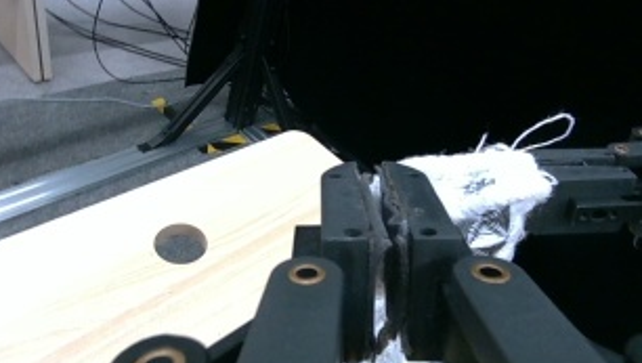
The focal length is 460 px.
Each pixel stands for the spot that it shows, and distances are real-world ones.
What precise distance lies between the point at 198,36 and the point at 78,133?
0.461 meters

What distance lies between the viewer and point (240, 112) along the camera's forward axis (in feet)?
5.044

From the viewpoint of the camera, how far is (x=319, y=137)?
146.2 centimetres

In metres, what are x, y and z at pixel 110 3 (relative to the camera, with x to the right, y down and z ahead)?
(-0.921, -0.780, 1.983)

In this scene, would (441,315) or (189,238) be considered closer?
(441,315)

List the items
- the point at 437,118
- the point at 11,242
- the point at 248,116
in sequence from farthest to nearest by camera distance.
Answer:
the point at 248,116, the point at 437,118, the point at 11,242

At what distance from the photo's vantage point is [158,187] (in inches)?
19.22

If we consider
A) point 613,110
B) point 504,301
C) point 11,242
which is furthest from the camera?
point 613,110

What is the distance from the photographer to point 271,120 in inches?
63.57

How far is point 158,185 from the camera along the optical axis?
1.614ft

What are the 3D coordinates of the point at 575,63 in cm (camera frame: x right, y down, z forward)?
(52.0, -24.0, 90.4)

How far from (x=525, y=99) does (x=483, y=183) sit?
0.968 meters

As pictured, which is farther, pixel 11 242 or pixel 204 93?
pixel 204 93

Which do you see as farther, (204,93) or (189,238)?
(204,93)

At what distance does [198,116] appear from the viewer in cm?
156.2

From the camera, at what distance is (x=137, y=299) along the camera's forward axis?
1.286 ft

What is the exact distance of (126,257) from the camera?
0.418 metres

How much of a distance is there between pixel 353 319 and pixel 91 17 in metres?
2.102

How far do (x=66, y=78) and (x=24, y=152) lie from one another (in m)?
0.381

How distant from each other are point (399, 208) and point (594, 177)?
0.333ft

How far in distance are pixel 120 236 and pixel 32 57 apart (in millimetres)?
1333

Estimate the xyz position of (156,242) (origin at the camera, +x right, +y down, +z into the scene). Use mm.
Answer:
(-157, 58, 439)

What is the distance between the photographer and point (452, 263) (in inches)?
3.06
